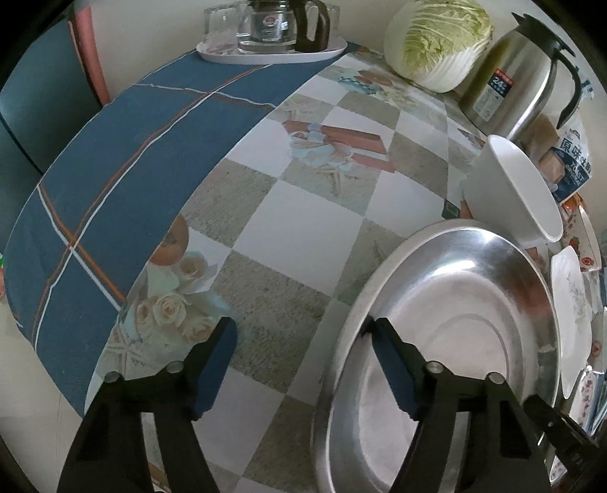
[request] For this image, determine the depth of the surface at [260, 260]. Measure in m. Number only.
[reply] 0.138
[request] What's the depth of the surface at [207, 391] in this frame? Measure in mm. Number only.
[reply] 72
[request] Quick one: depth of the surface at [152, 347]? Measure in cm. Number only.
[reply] 11.1
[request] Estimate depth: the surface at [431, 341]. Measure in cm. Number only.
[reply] 12.9
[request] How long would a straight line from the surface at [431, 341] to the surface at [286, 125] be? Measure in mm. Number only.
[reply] 208
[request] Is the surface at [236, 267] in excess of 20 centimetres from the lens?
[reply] No
